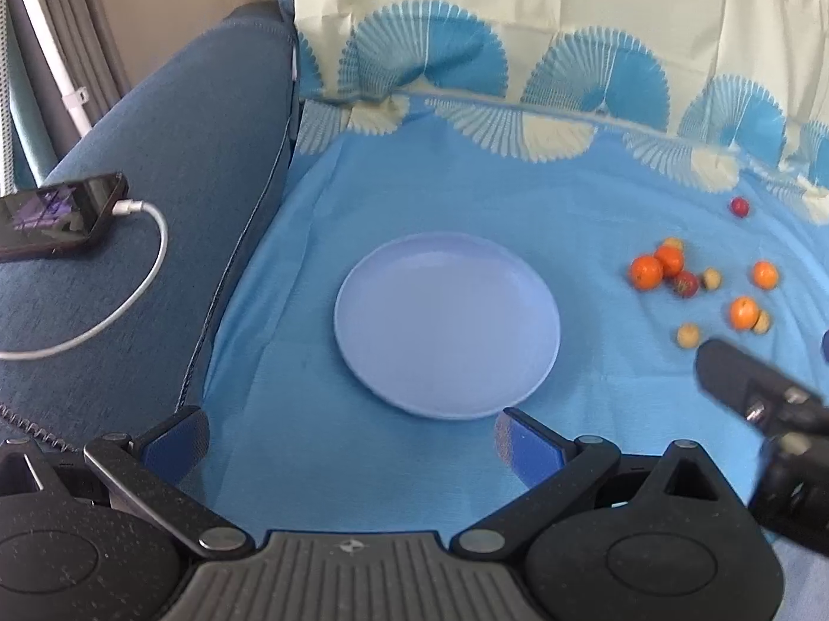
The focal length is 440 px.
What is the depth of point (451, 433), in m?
0.320
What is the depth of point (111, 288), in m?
0.253
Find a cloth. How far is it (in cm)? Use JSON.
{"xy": [425, 193], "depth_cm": 49.5}
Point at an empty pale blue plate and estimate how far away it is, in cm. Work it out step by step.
Position in the image: (448, 324)
Endpoints: (333, 326), (560, 326)
Size in the image = 560 - 333 = 227 px
Real size ~ 19.4 cm
Depth = focal length * real size / size in the image = 440 * 19.4 / 227 = 37.6 cm
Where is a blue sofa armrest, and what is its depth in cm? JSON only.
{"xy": [189, 145], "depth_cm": 36.1}
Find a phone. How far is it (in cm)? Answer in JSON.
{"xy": [44, 216], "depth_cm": 25.9}
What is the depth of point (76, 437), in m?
0.206
